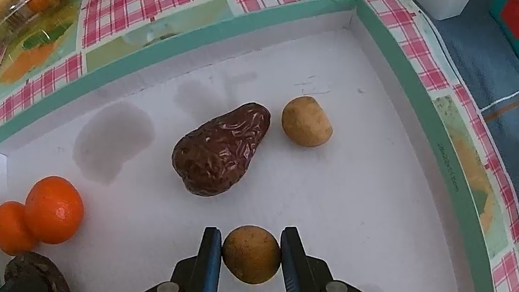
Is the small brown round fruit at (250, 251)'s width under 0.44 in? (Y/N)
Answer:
N.
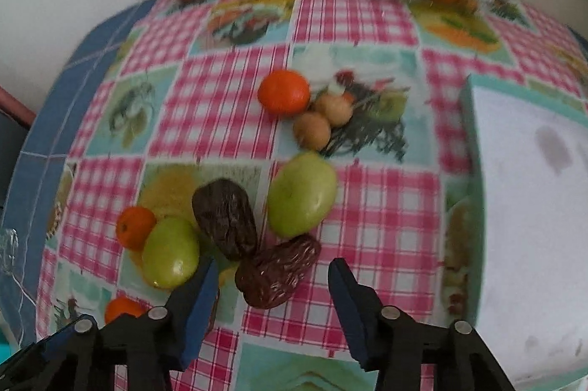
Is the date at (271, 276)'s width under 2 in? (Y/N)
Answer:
Y.
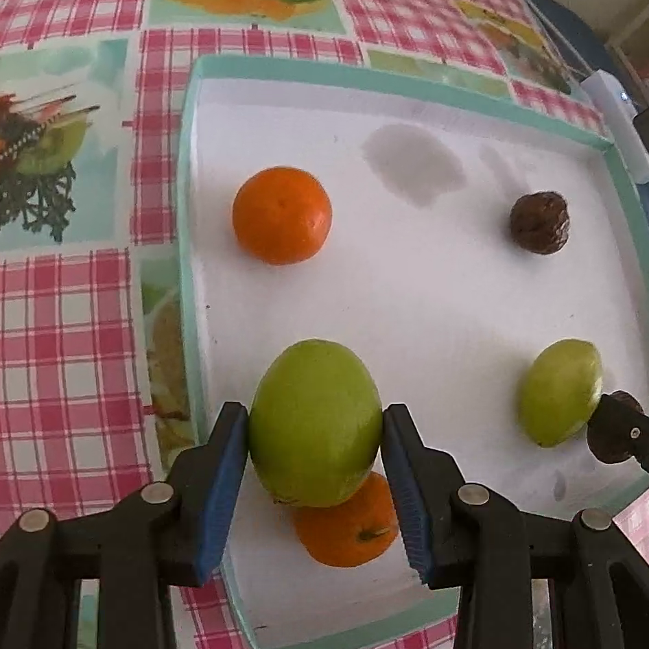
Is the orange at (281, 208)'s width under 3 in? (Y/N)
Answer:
Y.
